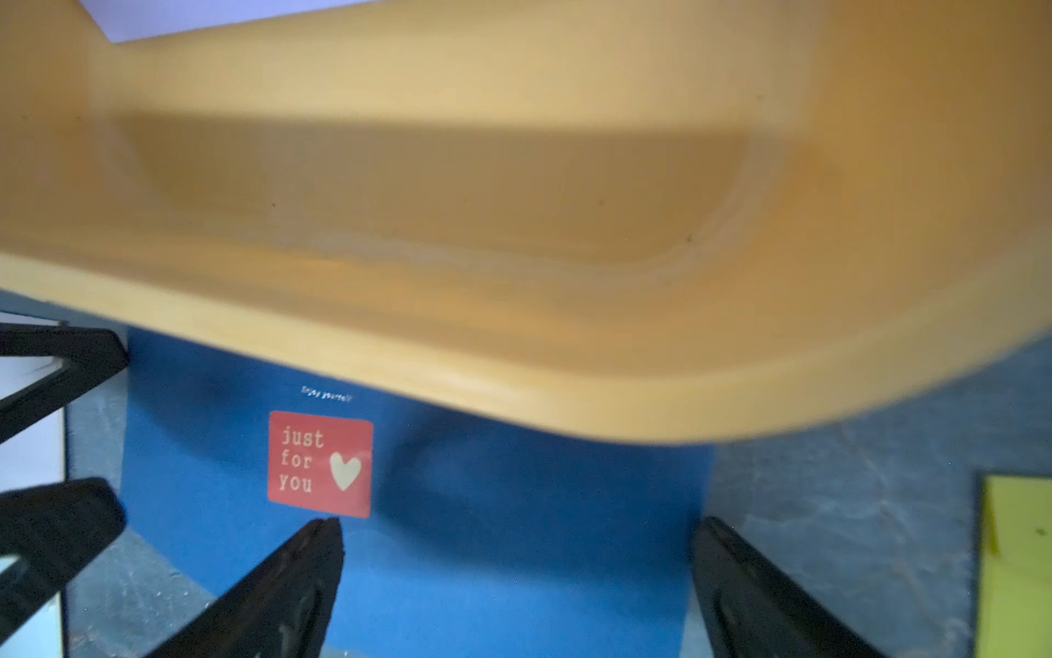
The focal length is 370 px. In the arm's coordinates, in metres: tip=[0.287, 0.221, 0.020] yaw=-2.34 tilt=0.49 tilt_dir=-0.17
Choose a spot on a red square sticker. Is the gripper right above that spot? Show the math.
Red square sticker: pixel (319, 465)
Where the gripper would land: (532, 510)
Error right in the image ≈ -0.076 m
Error up in the image ≈ 0.004 m
Image right, in the arm's axes = (cos(yaw), sin(yaw)) = (cos(-2.34), sin(-2.34)) = (-0.696, -0.718)
Image up, in the arm's axes = (-sin(yaw), cos(yaw)) = (0.718, -0.696)
Move = error right · image right + error up · image up = -0.076 · (-0.696, -0.718) + 0.004 · (0.718, -0.696) = (0.056, 0.052) m
Goal = tip + move = (0.287, 0.221) + (0.056, 0.052) = (0.343, 0.273) m
Length of the move = √(0.056² + 0.052²) = 0.076 m
Lined up (within 0.02 m)? 0.076 ≥ 0.02, so no
